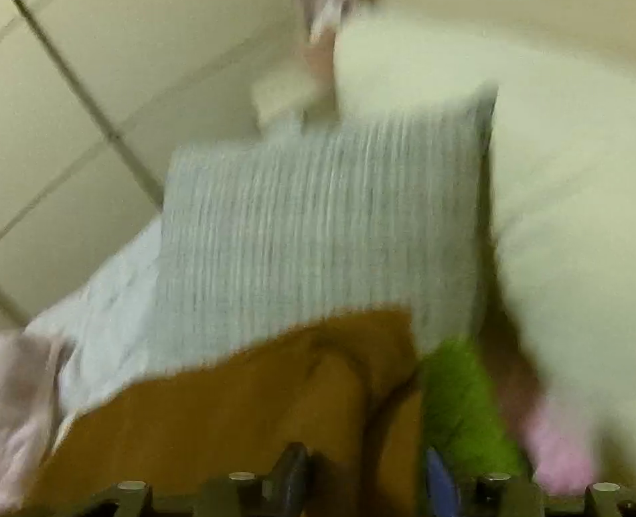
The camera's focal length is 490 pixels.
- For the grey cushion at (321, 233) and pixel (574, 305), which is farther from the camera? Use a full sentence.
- Of the grey cushion at (321, 233) and pixel (574, 305), the more distant from the viewpoint is the grey cushion at (321, 233).
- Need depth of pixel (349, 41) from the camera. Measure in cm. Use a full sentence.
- The camera sees pixel (349, 41) at a depth of 91.8 cm.
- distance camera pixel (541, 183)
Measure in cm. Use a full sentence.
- From where the picture was taken, pixel (541, 183) is about 32.8 cm away.
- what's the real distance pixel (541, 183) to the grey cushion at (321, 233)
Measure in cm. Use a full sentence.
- Going straight from pixel (541, 183) to the grey cushion at (321, 233) covers 19.9 cm.
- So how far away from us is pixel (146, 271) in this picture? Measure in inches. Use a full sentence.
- The depth of pixel (146, 271) is 32.7 in.
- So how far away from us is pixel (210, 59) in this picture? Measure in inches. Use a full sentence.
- Pixel (210, 59) has a depth from the camera of 69.5 in.
